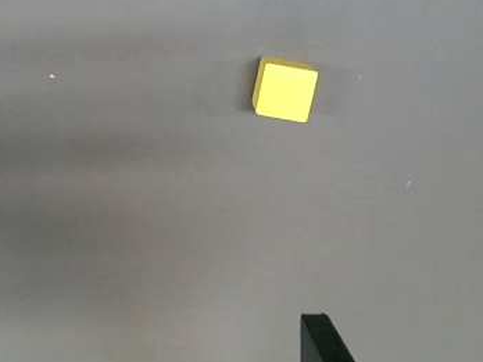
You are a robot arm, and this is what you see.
<question>how far is the yellow block in front of gripper along the direction its pointing
No need to be exact. Answer in a sentence.</question>
<answer>It's 34 cm.</answer>
<question>I need to line up with the yellow block. How far sideways? No need to be exact. Tell me briefly.</question>
<answer>From here, 12 cm right.</answer>
